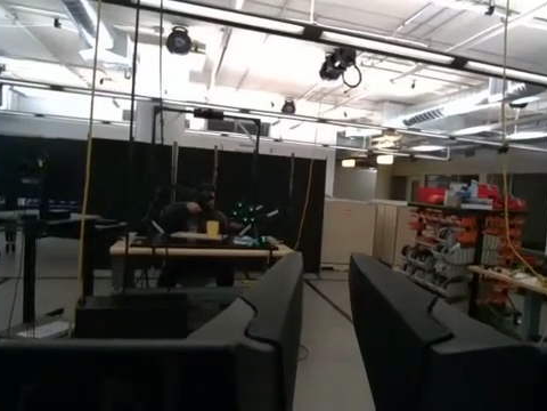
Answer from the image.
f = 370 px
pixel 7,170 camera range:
246 cm.
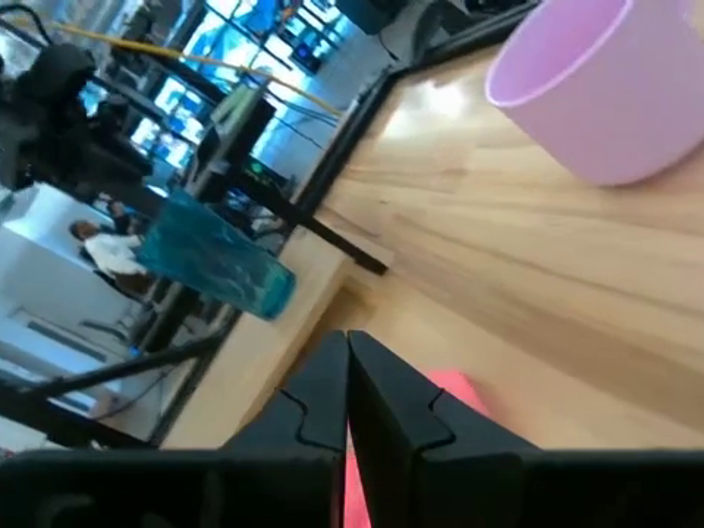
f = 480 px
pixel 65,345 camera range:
440 cm.
